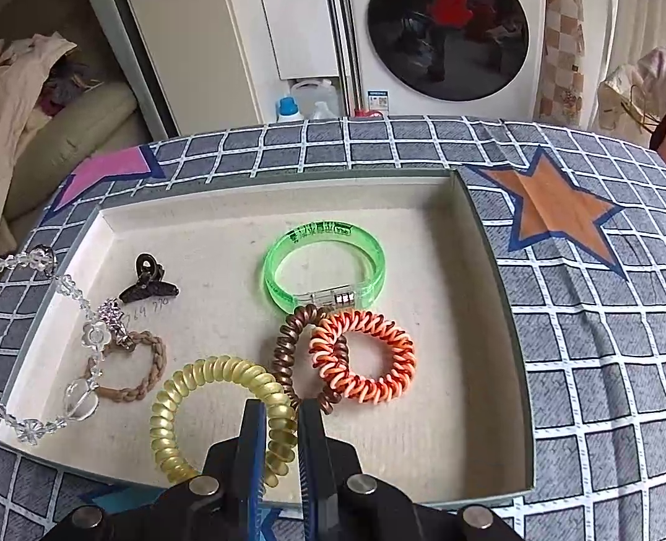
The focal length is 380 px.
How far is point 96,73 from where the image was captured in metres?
0.924

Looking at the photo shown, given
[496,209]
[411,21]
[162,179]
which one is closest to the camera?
[496,209]

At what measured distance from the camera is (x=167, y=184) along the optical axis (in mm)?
349

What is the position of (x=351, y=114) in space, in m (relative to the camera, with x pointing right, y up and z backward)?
(0.073, 0.504, -1.160)

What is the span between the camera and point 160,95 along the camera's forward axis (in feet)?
3.092

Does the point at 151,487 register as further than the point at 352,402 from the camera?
No

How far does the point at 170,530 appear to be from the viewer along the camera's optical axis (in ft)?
0.180

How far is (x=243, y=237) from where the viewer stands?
27.6 centimetres

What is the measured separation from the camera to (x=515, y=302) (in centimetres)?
22.4

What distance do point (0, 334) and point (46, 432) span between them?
0.143 m

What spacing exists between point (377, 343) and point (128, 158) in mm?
375

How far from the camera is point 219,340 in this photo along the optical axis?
0.219 meters

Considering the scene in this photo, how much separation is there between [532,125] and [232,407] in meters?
0.407

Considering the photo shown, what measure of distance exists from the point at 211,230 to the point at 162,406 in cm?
18.6

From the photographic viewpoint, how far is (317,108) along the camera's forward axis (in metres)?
1.195

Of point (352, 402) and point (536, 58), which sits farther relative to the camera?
point (536, 58)

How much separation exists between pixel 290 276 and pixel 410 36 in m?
1.074

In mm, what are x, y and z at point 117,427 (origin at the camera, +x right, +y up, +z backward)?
(-124, -90, -182)

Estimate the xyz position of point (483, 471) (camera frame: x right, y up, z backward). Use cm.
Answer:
(7.8, -9.5, -15.8)

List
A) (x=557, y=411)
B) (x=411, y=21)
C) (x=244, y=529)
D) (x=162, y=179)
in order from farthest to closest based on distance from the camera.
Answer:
(x=411, y=21)
(x=162, y=179)
(x=557, y=411)
(x=244, y=529)

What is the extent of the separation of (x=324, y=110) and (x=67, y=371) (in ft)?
3.842

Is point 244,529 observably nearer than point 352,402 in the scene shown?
Yes

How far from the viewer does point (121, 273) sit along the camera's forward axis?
0.879ft
